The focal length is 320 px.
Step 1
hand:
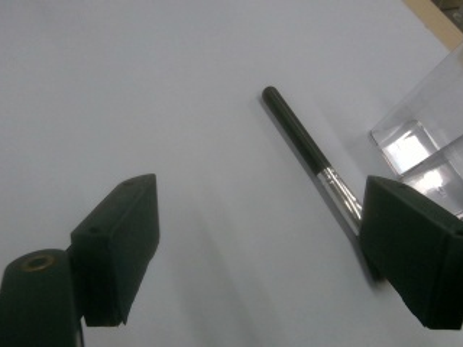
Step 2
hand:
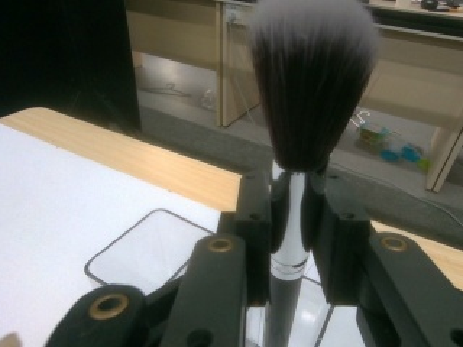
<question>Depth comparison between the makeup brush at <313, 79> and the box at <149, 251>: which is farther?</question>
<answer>box</answer>
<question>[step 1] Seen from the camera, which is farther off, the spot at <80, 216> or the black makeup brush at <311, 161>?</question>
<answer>black makeup brush at <311, 161></answer>
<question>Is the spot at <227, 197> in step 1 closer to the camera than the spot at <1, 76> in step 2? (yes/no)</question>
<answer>yes</answer>
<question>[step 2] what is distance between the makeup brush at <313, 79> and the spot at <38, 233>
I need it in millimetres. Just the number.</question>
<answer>347</answer>
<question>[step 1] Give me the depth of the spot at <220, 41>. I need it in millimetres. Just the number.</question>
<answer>245</answer>
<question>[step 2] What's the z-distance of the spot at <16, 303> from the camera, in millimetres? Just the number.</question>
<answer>271</answer>
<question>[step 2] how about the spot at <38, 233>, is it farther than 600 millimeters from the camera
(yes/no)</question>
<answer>no</answer>
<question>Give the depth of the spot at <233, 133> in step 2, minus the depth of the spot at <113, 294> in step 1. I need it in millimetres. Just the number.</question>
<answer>1820</answer>
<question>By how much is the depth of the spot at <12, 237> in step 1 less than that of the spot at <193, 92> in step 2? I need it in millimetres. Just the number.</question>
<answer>2223</answer>
